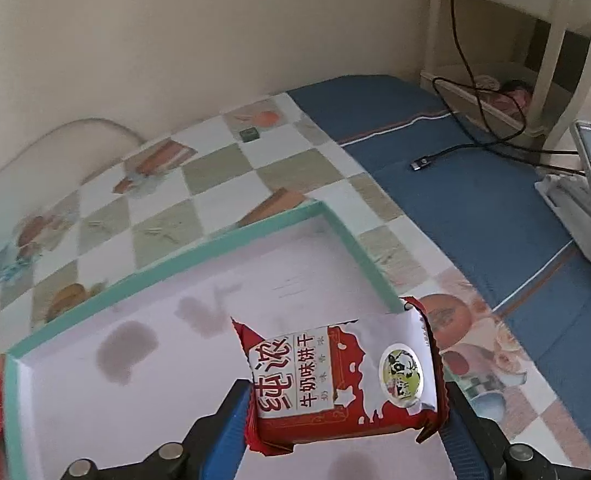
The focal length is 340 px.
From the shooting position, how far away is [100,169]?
1.246ft

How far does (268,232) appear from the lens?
0.799 ft

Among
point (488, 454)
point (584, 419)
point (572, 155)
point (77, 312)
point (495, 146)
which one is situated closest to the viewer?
point (488, 454)

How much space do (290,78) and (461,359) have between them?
42.4 cm

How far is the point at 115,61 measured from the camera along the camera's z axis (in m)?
0.320

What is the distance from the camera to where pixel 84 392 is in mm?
193

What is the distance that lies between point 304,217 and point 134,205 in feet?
0.637

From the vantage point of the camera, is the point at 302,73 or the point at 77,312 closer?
the point at 77,312

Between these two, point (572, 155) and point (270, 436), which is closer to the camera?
point (270, 436)

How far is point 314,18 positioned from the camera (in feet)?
1.296

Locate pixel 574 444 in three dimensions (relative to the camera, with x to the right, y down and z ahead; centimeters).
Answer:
(17.6, 12.4, 12.6)

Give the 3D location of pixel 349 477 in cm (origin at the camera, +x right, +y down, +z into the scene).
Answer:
(2.5, 12.5, 14.4)

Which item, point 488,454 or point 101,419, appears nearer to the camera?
point 488,454

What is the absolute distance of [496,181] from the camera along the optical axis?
29.2 centimetres

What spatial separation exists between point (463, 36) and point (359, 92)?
26.2cm

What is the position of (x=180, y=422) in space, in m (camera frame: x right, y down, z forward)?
(-0.075, 0.107, 0.176)

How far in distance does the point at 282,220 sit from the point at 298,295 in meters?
0.055

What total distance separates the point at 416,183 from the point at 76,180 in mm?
417

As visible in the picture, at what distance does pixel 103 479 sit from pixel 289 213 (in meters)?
0.203

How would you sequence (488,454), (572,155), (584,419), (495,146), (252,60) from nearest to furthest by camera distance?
(488,454)
(584,419)
(572,155)
(495,146)
(252,60)

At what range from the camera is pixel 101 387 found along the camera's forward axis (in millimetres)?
195

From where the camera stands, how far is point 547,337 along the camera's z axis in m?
0.180

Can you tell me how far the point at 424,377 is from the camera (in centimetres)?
9.2
